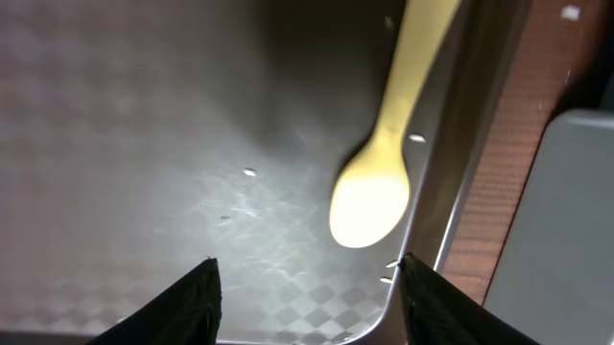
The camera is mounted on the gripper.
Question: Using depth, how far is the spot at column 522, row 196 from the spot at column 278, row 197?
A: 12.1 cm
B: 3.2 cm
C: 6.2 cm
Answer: A

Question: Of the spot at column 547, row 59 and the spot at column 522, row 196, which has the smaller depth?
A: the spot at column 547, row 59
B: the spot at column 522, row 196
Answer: A

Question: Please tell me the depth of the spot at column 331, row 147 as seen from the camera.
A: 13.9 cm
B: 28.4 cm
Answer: A

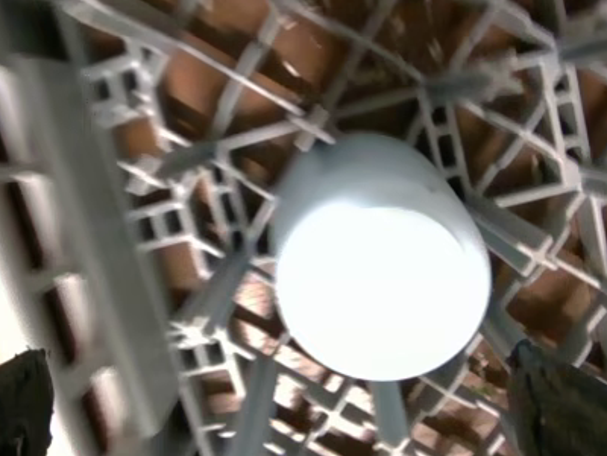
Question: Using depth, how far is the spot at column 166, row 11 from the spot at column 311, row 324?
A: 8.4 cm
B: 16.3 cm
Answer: B

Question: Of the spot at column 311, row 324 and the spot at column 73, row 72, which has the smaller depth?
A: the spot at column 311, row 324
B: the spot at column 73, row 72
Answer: A

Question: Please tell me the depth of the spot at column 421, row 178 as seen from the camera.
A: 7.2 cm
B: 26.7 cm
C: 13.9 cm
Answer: C

